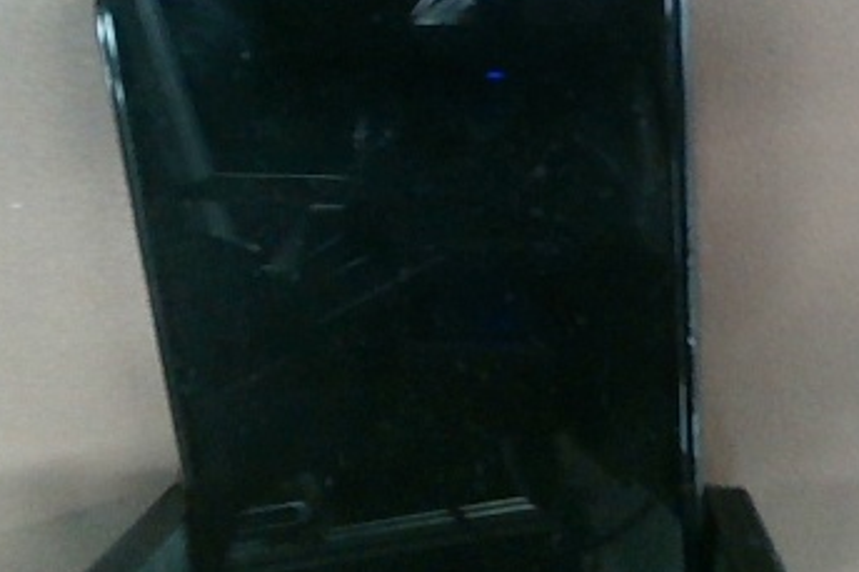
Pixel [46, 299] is 0.0 inches above the work surface.
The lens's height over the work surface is 4.9 inches.
